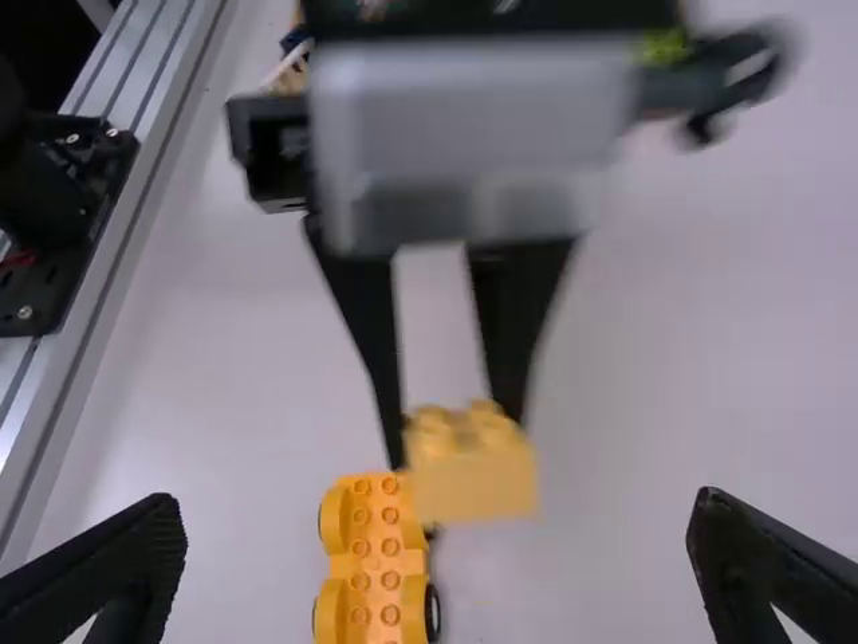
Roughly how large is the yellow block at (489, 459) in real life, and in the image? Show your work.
True size ≈ 3.3 cm
Opposite edges: (410, 466), (534, 456)
Size in pixels = √((534 − 410)² + (466 − 456)²) = 124 px
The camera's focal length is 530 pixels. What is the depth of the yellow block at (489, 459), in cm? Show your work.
Distance = focal length × true size ÷ size in pixels = 530 × 3.3 ÷ 124 = 14.1 cm
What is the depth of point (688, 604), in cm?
25.5
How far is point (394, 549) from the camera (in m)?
0.271
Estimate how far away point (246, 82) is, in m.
0.541
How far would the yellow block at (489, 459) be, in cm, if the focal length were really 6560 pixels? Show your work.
Distance = focal length × true size ÷ size in pixels = 6560 × 3.3 ÷ 124 = 174.6 cm
